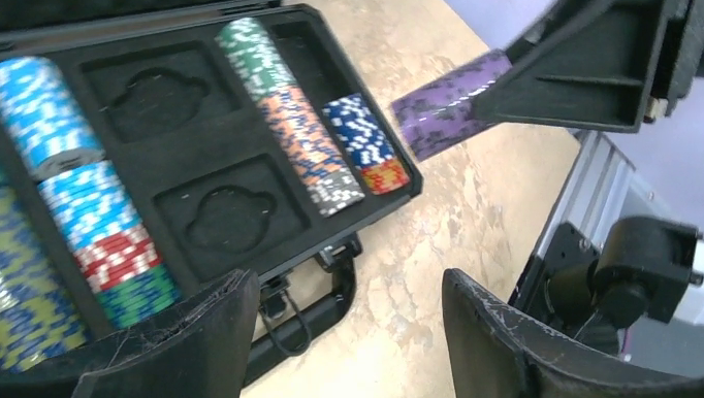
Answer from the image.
Input: What's the z-distance of pixel (372,67) from the camera? (in centimetres)
Output: The depth is 50 cm.
Input: Is it pixel (294,25) or pixel (53,271) that's farther from the camera?
Output: Farther: pixel (294,25)
Input: Please report the distance between the lens and pixel (119,312). (in centimetres)
Output: Roughly 26 cm from the viewpoint.
Input: From the camera, how far is pixel (531,299)? (in centimetres)
Output: 46 cm or so.
Input: Need the closer of pixel (333,365) and pixel (435,62) to the camera.
Output: Pixel (333,365) sits closer.
Input: What's the distance between pixel (53,271) and pixel (119,312)? (in centimetres)
Output: Looks like 4 cm.
